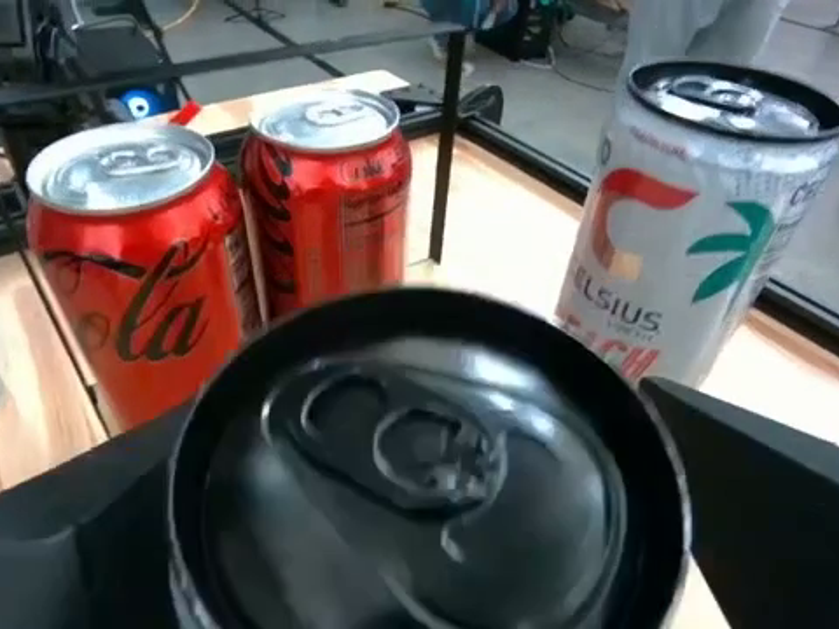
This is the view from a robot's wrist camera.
Question: In the camera frame (x right, y down, z forward), what are the coordinates of the black lid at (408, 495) if the origin is placed at the point where the gripper's fingertips meet? Use m.
Answer: (-0.010, 0.005, -0.037)

